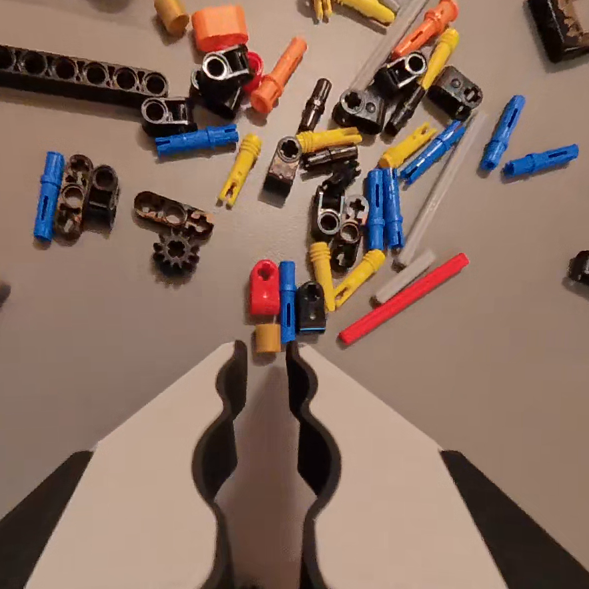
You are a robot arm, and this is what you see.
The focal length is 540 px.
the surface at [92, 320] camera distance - 6.1 in
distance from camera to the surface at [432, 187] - 7.2 in
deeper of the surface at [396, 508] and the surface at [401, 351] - the surface at [401, 351]
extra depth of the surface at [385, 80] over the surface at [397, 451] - 3.5 in
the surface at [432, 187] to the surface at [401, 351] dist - 2.1 in
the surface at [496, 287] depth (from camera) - 7.1 in
